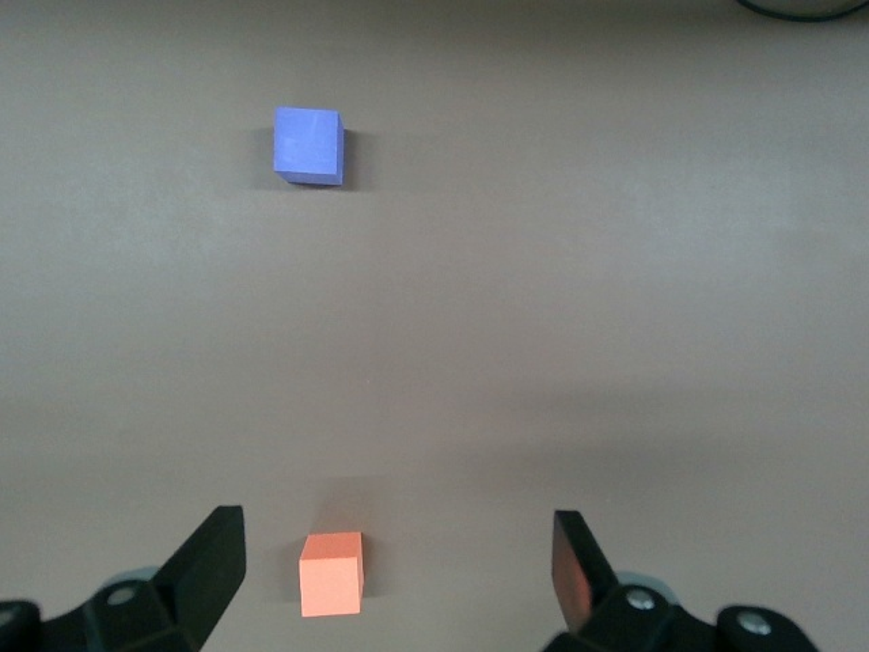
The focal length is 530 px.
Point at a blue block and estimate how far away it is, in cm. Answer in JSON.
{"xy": [308, 135], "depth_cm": 49.6}
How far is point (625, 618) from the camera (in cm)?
9.9
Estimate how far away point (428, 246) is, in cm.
57.7
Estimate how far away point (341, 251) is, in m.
0.570
